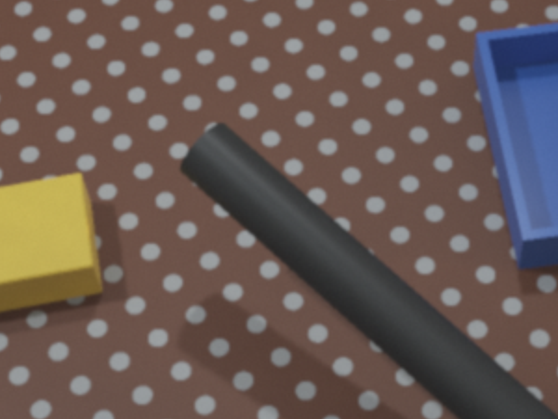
Which is further off, point (239, 146) or point (250, 8)?
Point (250, 8) is more distant.
81 cm: is point (521, 220) farther than that from the camera? Answer yes or no.
No
Work out how far point (545, 382) is from the camera's viewpoint. Give it in cm.
Its depth is about 53.3 cm.
What's the z-distance of point (23, 297) from the camera in cm?
Looks like 55.5 cm.
